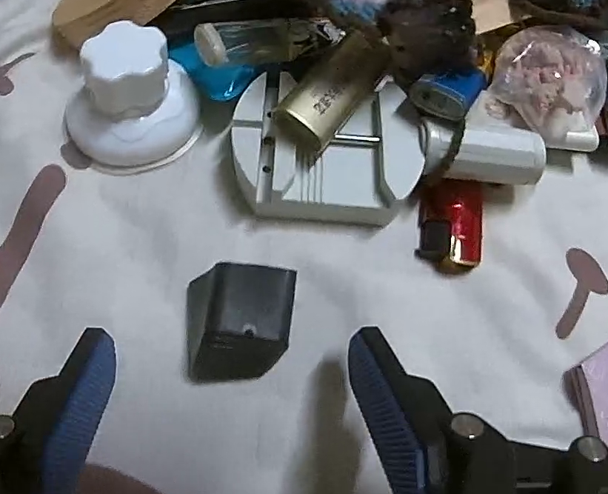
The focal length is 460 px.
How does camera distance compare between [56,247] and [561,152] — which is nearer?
[56,247]

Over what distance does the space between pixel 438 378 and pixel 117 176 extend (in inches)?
4.96

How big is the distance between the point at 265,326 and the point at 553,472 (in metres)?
0.080

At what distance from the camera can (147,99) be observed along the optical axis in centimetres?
13.6

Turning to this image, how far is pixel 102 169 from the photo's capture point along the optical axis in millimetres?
145

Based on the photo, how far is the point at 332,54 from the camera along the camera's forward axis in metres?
0.145

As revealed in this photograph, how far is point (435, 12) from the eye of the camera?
12.1 cm

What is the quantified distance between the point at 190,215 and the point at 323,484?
0.094 meters

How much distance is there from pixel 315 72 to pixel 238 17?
1.69 inches

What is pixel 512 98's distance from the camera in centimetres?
13.9

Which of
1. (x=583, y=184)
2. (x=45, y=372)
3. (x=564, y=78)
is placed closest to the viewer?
(x=45, y=372)

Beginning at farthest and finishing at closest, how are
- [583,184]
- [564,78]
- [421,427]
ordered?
1. [583,184]
2. [564,78]
3. [421,427]

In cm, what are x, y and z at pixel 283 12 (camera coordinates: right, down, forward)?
(-0.5, -8.9, 15.8)

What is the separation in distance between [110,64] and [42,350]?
9.1cm

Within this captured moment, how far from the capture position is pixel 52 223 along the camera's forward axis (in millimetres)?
133

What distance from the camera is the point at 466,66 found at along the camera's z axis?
14.2cm

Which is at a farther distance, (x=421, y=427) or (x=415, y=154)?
(x=415, y=154)

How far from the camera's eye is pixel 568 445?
12.9 cm

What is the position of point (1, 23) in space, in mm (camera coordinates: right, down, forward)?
(-134, -102, 154)

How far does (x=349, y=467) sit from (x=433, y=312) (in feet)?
0.181

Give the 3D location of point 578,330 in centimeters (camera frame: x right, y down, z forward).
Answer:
(10.2, 3.1, 14.4)

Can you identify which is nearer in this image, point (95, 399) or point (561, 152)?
point (95, 399)

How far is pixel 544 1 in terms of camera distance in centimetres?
15.2
